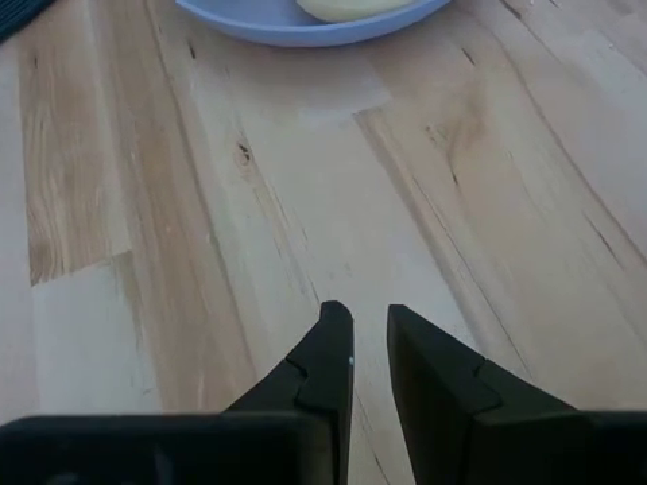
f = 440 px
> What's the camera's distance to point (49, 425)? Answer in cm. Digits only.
3.6
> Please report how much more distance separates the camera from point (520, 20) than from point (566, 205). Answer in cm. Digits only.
4.9
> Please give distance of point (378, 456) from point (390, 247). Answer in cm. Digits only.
7.4
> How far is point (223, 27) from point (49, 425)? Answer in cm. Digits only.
20.8
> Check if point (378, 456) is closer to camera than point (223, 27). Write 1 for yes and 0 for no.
1
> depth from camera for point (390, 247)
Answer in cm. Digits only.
17.0
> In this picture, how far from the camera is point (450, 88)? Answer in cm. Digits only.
20.3
